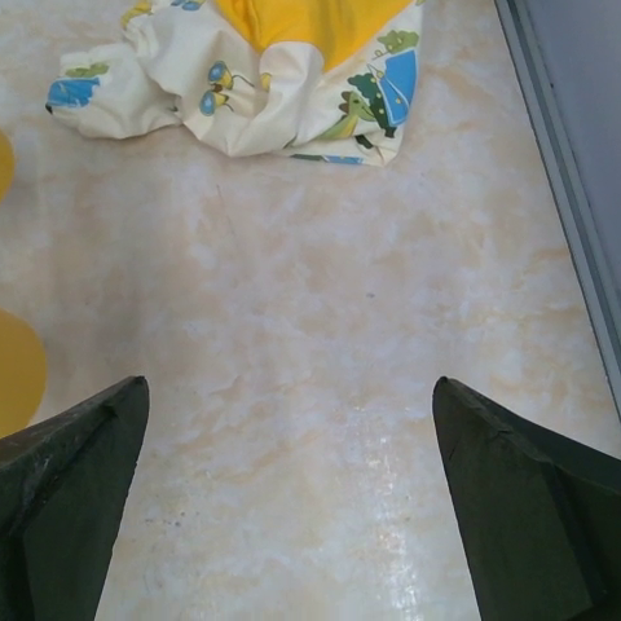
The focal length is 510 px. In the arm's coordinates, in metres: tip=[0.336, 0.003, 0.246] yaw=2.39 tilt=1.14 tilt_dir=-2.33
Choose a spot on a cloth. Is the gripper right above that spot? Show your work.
Cloth: at (299, 78)
Spot straight below the gripper: (285, 427)
Gap right in the image ≈ 0.006 m
Gap up in the image ≈ 0.230 m
Image right, in the arm's axes = (cos(yaw), sin(yaw)) = (cos(2.39), sin(2.39)) = (-0.731, 0.683)
Image up, in the arm's axes = (-sin(yaw), cos(yaw)) = (-0.683, -0.731)
Move = gap right * image right + gap up * image up = 0.006 * (-0.731, 0.683) + 0.230 * (-0.683, -0.731) = (-0.161, -0.164) m
Goal = tip + move = (0.336, 0.003) + (-0.161, -0.164) = (0.175, -0.161) m
Length of the move = sqrt((-0.161)^2 + (-0.164)^2) = 0.230 m
Lined up (within 0.02 m)? 0.230 >= 0.02, so no
